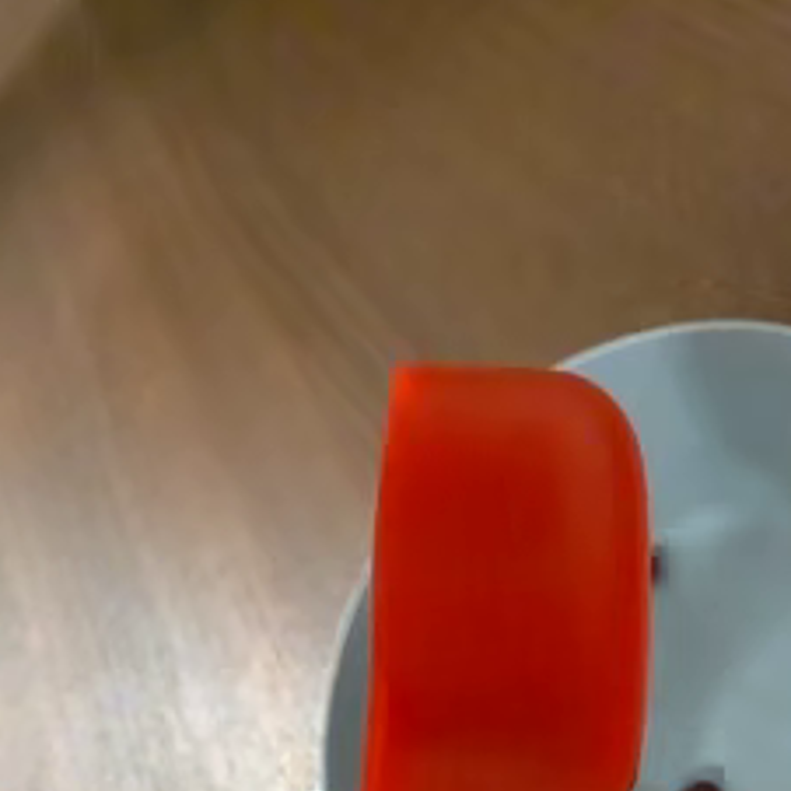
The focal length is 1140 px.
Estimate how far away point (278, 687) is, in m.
0.359
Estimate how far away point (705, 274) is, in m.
0.312
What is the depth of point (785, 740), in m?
0.197
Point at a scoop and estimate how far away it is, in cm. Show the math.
Location: (509, 519)
Edges: (373, 630), (645, 647)
Apparent size = √((645 − 373)² + (647 − 630)²) = 273 px
Actual size ≈ 2.3 cm
Depth = focal length × actual size ÷ apparent size = 1140 × 2.3 ÷ 273 = 9.6 cm
